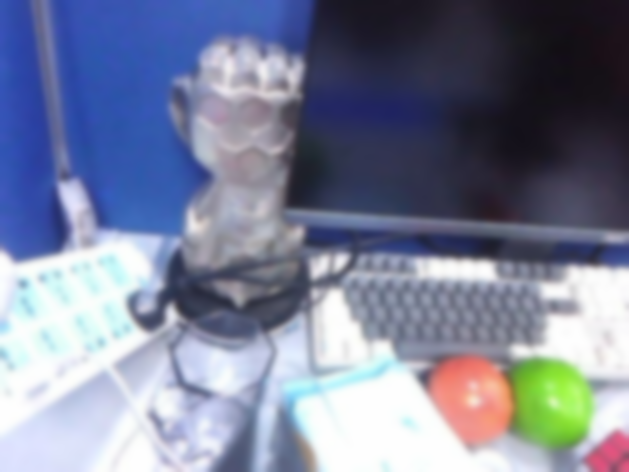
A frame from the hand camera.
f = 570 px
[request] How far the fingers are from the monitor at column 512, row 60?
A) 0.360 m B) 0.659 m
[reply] A
